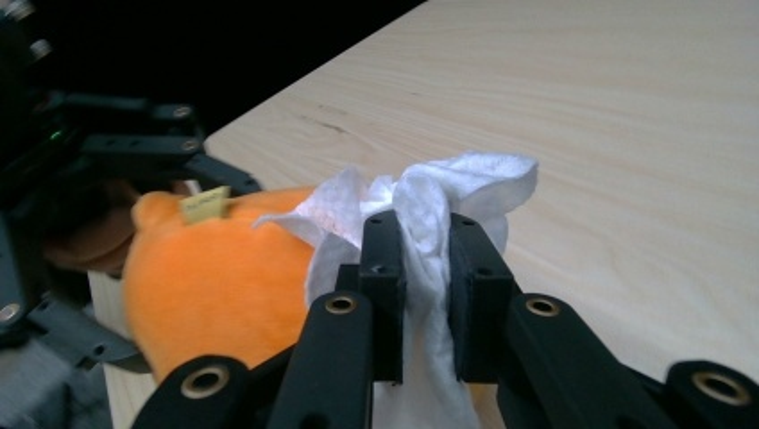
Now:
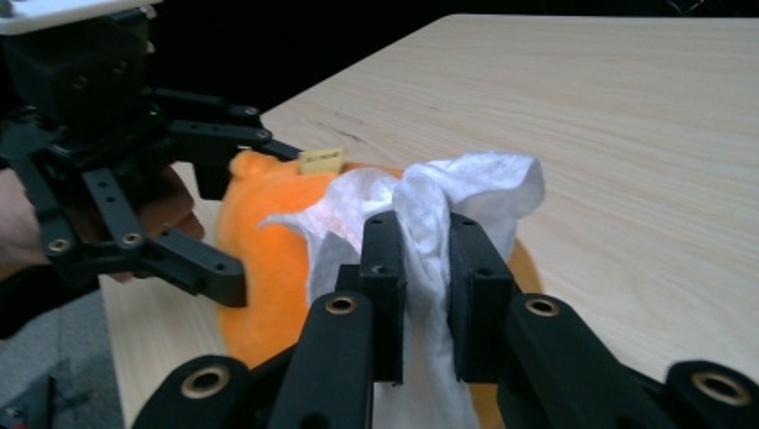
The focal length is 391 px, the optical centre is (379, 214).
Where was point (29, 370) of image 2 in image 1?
[44, 380]
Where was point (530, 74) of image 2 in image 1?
[512, 52]
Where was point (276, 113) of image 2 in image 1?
[261, 110]
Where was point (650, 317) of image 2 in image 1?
[629, 290]
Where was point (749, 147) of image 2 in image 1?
[730, 112]
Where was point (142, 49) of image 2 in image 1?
moved
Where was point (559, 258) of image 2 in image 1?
[538, 237]
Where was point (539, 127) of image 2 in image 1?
[520, 106]
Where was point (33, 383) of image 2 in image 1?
[49, 392]
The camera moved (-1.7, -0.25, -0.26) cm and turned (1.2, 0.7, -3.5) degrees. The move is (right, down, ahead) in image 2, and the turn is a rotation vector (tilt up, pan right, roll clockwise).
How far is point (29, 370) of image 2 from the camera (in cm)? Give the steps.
In image 1: (44, 380)
Lens distortion: small
Without the rotation = (44, 380) rotated by (-1.2, -0.7, 3.5) degrees = (23, 370)
Parallax in x = 23 - 29 = -6 px, too small to triangulate
Depth by eye ≈ 125.8 cm
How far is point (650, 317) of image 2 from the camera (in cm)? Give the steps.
In image 1: (629, 290)
Lens distortion: small
Without the rotation = (629, 290) rotated by (-1.2, -0.7, 3.5) degrees = (618, 313)
Parallax in x = 618 - 650 = -32 px
Pixels from centre = 618 - 379 = 239 px
Depth = (focal length * move right - pixels from centre * move ahead) / parallax = (391 * (-1.7) - 239 * (-0.26)) / (-32) = (-664.7 - (-62.14)) / (-32) = -602.56 / (-32) = 18.8 cm
